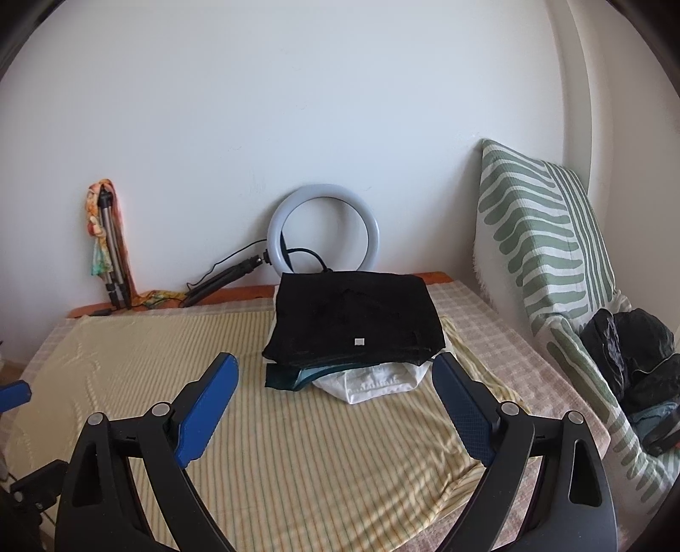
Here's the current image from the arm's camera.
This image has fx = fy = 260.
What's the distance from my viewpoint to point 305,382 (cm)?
32.1 cm

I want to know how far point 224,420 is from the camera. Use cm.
28.4 cm

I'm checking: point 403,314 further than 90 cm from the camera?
no

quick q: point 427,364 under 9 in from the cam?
no

